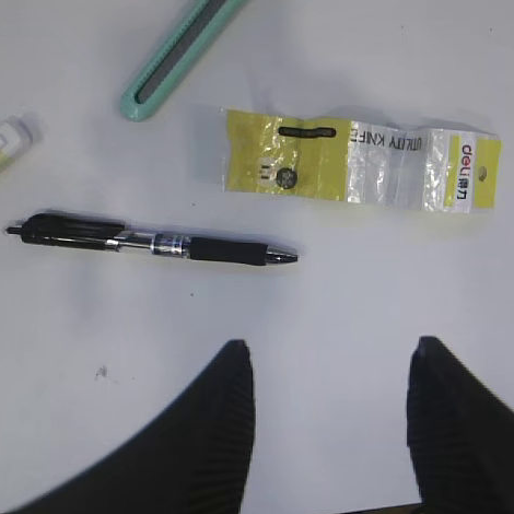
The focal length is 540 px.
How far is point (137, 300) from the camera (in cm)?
28.1
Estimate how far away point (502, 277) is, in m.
0.275
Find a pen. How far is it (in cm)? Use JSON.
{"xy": [47, 229], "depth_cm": 26.8}
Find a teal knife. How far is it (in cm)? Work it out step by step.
Location: (195, 35)
Edge pixels: (165, 41), (193, 65)
Size in the image = √((193 - 165)² + (65 - 41)²) = 37 px
Actual size ≈ 1.7 cm
Depth = focal length × actual size / size in the image = 540 × 1.7 / 37 = 24.8 cm
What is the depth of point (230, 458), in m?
0.095
